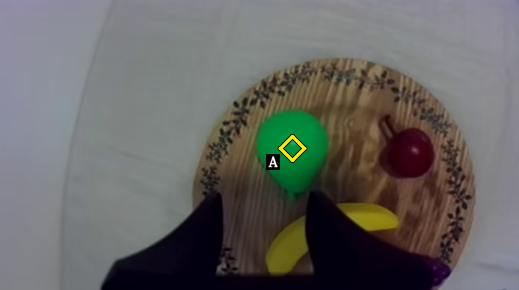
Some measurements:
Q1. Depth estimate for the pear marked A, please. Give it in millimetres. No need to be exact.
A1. Roughly 273 millimeters.

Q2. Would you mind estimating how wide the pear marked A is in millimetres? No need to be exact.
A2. Roughly 68 millimeters.

